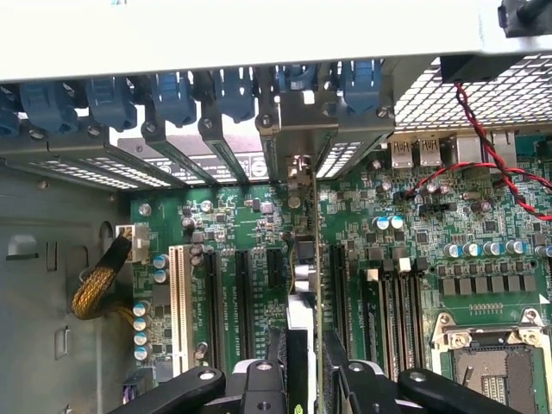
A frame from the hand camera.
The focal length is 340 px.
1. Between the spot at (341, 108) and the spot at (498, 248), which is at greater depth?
the spot at (498, 248)
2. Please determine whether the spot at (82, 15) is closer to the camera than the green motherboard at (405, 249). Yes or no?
yes
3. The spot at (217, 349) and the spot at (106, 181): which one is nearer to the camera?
the spot at (106, 181)
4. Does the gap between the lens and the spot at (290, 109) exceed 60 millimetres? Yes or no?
yes
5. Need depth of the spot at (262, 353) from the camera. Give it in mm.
around 219 millimetres
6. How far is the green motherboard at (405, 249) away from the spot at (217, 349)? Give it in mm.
around 138 millimetres
